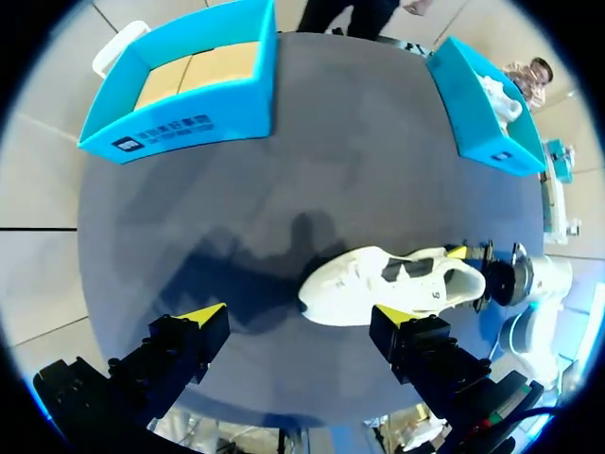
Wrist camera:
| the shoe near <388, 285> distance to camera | 23.5 cm |
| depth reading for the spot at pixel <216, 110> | 21.0 cm |
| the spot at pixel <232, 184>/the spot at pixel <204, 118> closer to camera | the spot at pixel <204, 118> |
